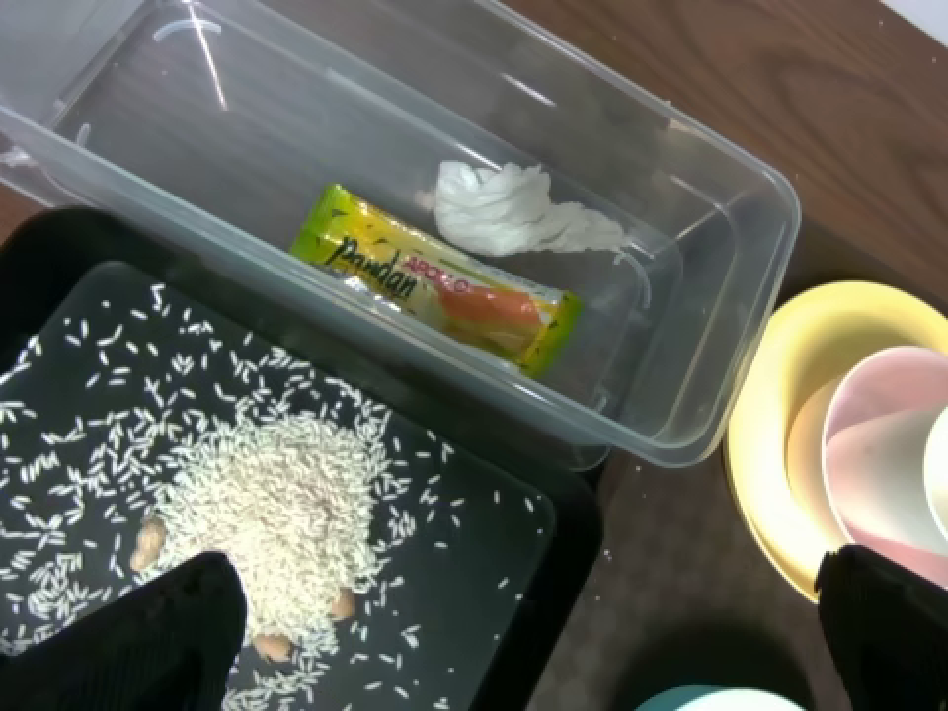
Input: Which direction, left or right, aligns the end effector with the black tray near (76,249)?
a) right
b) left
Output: b) left
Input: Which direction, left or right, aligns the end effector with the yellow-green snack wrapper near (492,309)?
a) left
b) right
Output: a) left
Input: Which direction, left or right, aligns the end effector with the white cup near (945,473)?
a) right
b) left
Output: a) right
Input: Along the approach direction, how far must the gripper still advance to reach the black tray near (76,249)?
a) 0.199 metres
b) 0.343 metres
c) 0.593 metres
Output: a) 0.199 metres
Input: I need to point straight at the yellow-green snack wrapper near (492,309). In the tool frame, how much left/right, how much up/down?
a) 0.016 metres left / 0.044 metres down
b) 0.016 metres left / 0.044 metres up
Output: a) 0.016 metres left / 0.044 metres down
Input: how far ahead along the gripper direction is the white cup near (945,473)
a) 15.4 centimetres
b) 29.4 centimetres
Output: a) 15.4 centimetres
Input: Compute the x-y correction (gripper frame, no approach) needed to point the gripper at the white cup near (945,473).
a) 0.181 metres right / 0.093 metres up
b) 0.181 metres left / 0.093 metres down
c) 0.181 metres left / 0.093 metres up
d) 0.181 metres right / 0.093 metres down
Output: d) 0.181 metres right / 0.093 metres down
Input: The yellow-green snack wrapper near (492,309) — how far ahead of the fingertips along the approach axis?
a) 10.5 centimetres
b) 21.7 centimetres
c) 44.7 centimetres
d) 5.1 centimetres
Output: b) 21.7 centimetres
